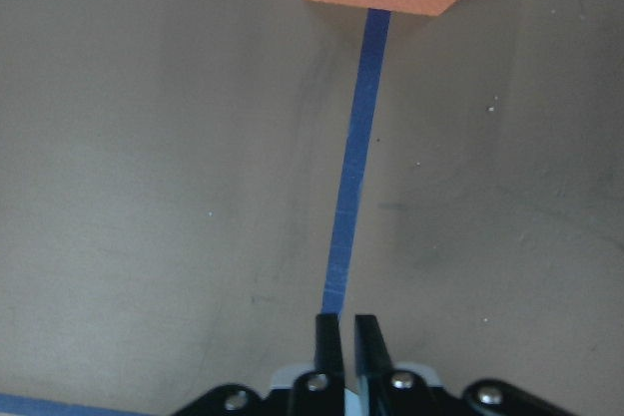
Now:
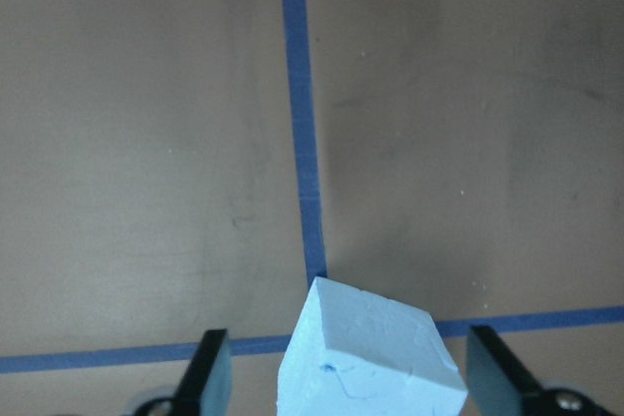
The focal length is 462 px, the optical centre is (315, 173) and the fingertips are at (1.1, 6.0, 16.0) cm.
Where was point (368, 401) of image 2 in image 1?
out of view
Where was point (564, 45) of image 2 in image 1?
[606, 198]
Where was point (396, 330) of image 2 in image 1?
out of view
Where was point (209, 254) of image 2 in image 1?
[218, 327]
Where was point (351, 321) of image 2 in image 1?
out of view
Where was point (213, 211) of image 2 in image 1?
[235, 284]
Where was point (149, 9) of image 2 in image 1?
[228, 77]
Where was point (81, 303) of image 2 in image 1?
[73, 349]
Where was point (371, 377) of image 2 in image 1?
out of view
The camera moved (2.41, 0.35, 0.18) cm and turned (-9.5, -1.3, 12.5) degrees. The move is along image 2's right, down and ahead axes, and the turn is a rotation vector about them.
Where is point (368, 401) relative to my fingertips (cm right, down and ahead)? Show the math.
Match in image 1: out of view, so can't triangulate
Depth ~ 17.7 cm
Right of the camera = (x - centre x) * depth / focal length = (368 - 315) * 17.7 / 462 = 2.0 cm
Down from the camera = (y - centre y) * depth / focal length = (401 - 173) * 17.7 / 462 = 8.7 cm
Offset = (right, down, depth) - fingertips = (2.0, 8.7, 17.7) - (1.1, 6.0, 16.0) = (0.9, 2.7, 1.7) cm
Would closing now pinch that exact spot? no
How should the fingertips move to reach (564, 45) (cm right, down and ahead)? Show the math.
Match in image 1: (606, 198)
Lens distortion: small
Without the rotation = (606, 198) rotated by (9.5, 1.3, -12.5) degrees = (616, 55)
Shift in x = 616 - 564 = 52 px
Pixels from centre = 616 - 315 = 301 px
Depth = (focal length * move right - pixels from centre * move ahead) / shift = (462 * 2.41 - 301 * 0.18) / 52 = (1113.42 - 54.18) / 52 = 1059.24 / 52 = 20.4 cm
Right of the camera = (x - centre x) * depth / focal length = (564 - 315) * 20.4 / 462 = 11.0 cm
Down from the camera = (y - centre y) * depth / focal length = (45 - 173) * 20.4 / 462 = -5.7 cm
Offset = (right, down, depth) - fingertips = (11.0, -5.7, 20.4) - (1.1, 6.0, 16.0) = (9.9, -11.7, 4.4) cm
Would closing now pinch that exact spot? no
